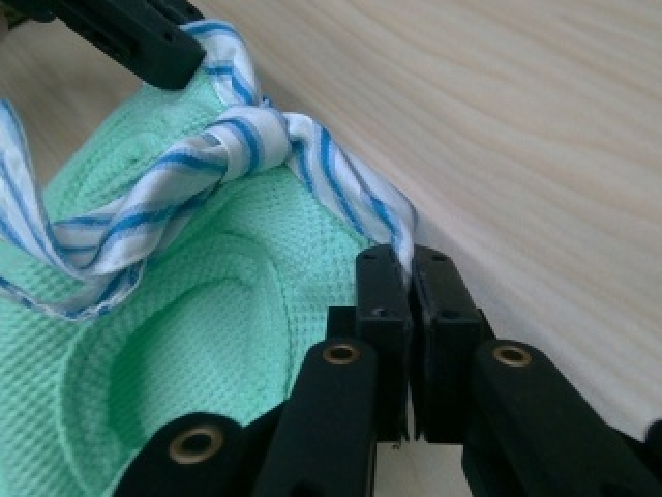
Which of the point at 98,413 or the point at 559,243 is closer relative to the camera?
the point at 98,413

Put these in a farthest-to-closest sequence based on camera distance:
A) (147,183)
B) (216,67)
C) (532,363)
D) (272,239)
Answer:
1. (216,67)
2. (272,239)
3. (147,183)
4. (532,363)

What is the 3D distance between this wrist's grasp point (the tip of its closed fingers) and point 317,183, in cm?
3.3

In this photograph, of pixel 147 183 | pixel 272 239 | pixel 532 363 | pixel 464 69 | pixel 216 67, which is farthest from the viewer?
pixel 464 69

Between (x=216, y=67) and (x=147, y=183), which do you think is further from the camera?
(x=216, y=67)

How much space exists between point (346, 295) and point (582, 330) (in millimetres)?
75

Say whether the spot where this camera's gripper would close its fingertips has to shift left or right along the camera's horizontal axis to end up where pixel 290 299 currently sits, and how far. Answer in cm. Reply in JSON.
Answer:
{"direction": "left", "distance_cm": 2.5}

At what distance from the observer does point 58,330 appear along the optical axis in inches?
4.53

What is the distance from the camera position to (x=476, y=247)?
0.150 metres

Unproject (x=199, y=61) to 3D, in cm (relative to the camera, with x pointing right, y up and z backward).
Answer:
(-4.6, 6.6, -16.1)

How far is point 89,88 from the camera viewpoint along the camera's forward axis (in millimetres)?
234

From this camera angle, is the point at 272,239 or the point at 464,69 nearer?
the point at 272,239

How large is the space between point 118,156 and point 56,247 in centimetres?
7.6

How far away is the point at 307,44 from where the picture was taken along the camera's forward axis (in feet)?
0.722

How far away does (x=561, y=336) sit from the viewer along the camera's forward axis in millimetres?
131

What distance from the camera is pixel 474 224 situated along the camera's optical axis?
0.508 feet

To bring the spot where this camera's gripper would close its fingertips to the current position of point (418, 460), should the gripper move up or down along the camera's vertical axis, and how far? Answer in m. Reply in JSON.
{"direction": "down", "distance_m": 0.050}

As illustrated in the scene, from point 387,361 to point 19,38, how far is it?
310mm

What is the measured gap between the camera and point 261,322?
0.398 feet

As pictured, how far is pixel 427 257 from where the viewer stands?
95 millimetres

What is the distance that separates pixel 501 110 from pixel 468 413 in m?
0.142

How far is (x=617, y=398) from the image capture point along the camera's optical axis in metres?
0.120

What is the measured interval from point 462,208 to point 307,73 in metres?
0.102

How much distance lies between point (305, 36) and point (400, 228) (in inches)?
6.18

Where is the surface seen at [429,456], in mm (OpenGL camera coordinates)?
(26, -55, -118)

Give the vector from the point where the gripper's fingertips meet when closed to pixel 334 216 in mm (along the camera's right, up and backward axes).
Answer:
(-14, 15, -12)

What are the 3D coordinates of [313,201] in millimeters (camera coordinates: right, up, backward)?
(-5, 13, -127)
